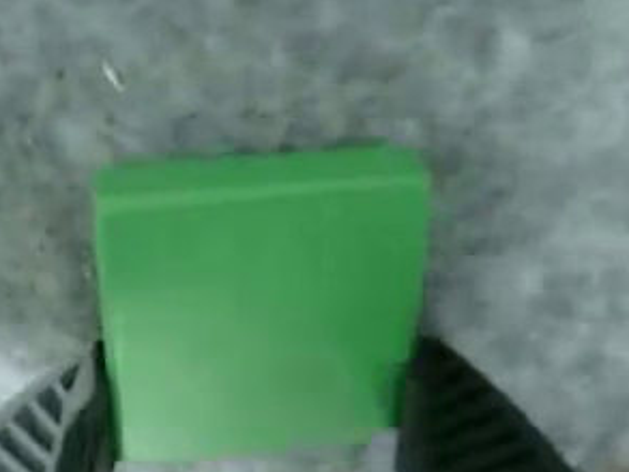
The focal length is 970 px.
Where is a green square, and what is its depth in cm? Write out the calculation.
Location: (260, 305)
Opposite edges: (100, 314), (422, 294)
Size in pixels = √((422 - 100)² + (314 - 294)²) = 323 px
Physical size ≈ 3.5 cm
Distance = focal length × physical size / size in pixels = 970 × 3.5 / 323 = 10.5 cm
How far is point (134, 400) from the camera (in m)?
0.110
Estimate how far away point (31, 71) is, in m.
0.096
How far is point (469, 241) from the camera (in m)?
0.110
